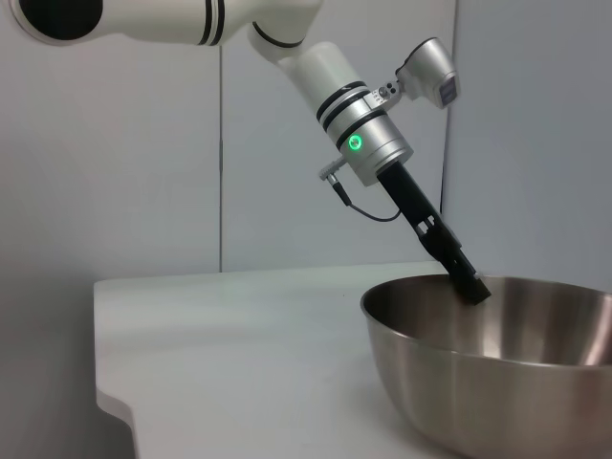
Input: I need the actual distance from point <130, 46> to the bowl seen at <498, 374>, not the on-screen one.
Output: 69.0 centimeters
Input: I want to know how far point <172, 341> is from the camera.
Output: 60.6 centimeters
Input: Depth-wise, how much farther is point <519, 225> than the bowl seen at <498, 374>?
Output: 51.6 centimeters
